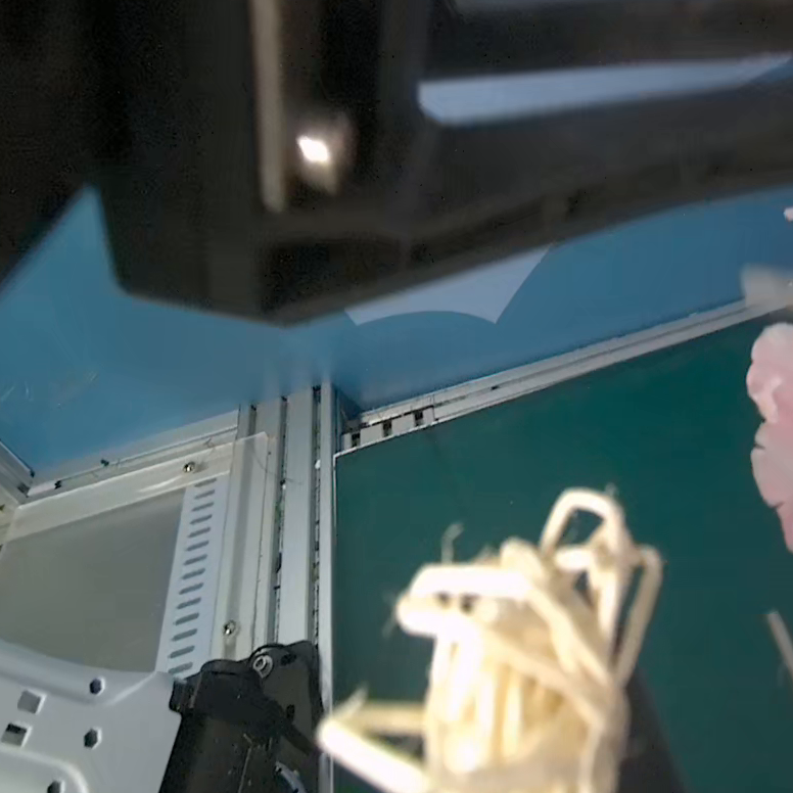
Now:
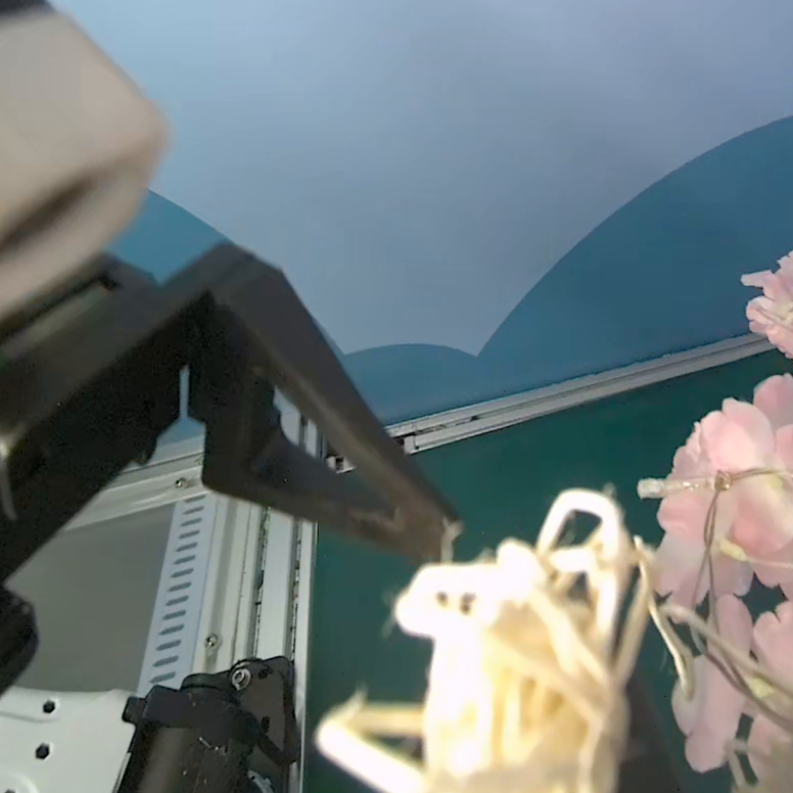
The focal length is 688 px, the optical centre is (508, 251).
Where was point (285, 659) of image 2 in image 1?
[309, 644]
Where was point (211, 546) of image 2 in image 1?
[224, 530]
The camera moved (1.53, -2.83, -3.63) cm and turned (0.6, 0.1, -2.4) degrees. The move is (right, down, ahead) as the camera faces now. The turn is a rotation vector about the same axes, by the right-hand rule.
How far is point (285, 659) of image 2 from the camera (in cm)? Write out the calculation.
Same point in image 1: (309, 644)
Lens distortion: small, but non-square pixels can throw off triangulation
Depth ≈ 51.7 cm
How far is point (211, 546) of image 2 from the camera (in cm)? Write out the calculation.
Same point in image 1: (224, 530)
Lens distortion: small, but non-square pixels can throw off triangulation
Depth ≈ 61.0 cm
